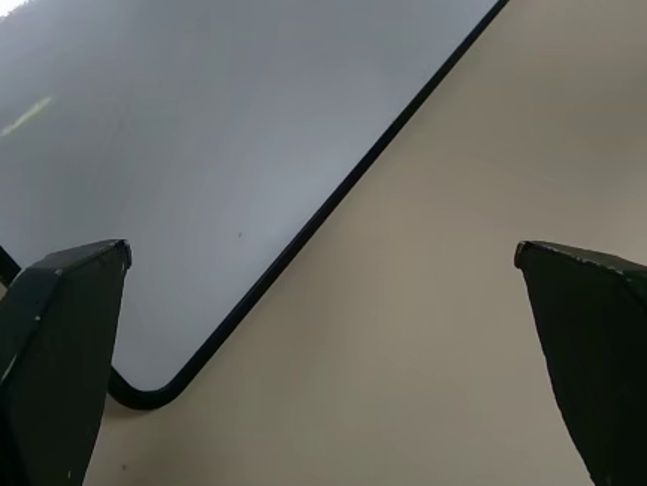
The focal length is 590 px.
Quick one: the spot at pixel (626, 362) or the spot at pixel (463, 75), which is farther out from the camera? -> The spot at pixel (463, 75)
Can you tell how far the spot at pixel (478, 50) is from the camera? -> 26.6 centimetres
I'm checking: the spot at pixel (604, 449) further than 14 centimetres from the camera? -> No
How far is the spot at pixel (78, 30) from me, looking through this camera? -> 15.0 centimetres
